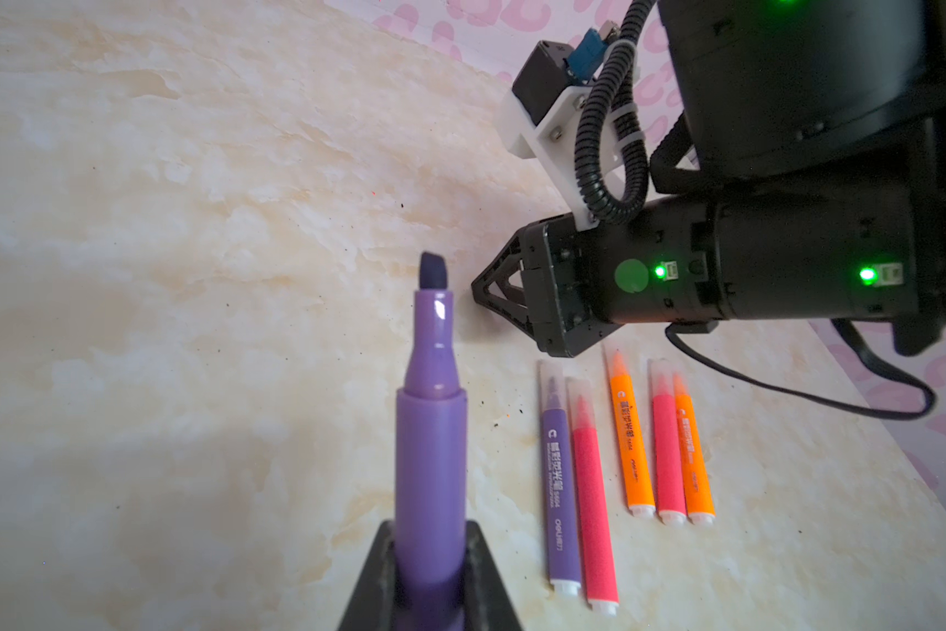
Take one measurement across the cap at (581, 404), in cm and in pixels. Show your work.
Actual size ≈ 3.7 cm
Edges: (579, 379), (583, 428)
Size in the image = √((583 − 579)² + (428 − 379)²) = 49 px
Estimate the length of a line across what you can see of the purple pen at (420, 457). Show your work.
Actual size ≈ 1.3 cm
Edges: (395, 457), (465, 458)
Size in the image = √((465 − 395)² + (458 − 457)²) = 70 px
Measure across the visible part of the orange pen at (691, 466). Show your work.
Actual size ≈ 11.1 cm
Edges: (673, 378), (703, 524)
Size in the image = √((703 − 673)² + (524 − 378)²) = 149 px
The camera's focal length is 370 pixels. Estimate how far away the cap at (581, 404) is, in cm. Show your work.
Distance = focal length × actual size / size in the image = 370 × 3.7 / 49 = 27.9 cm
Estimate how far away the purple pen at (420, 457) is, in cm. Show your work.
Distance = focal length × actual size / size in the image = 370 × 1.3 / 70 = 6.9 cm
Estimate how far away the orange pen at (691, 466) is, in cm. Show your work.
Distance = focal length × actual size / size in the image = 370 × 11.1 / 149 = 27.6 cm
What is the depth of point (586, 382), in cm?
28.2
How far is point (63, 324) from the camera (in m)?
0.166
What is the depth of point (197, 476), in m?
0.160
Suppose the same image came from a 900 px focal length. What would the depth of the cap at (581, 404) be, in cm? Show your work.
Distance = focal length × actual size / size in the image = 900 × 3.7 / 49 = 68.0 cm
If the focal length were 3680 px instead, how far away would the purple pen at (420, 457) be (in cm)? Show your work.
Distance = focal length × actual size / size in the image = 3680 × 1.3 / 70 = 68.3 cm
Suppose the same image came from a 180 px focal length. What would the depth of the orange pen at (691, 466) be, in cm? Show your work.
Distance = focal length × actual size / size in the image = 180 × 11.1 / 149 = 13.4 cm
